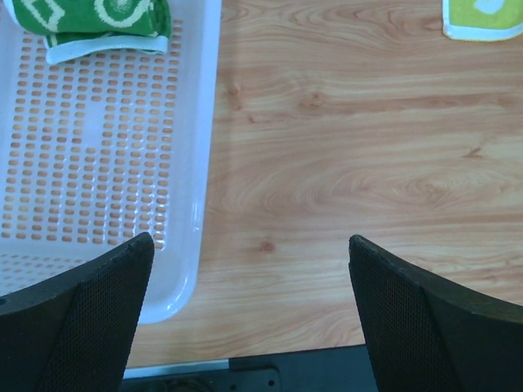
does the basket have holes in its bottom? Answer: yes, lots of them
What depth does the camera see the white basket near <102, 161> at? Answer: approx. 355 millimetres
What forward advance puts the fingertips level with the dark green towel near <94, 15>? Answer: approx. 244 millimetres
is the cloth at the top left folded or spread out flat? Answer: folded up
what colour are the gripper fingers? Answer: the gripper fingers are black.
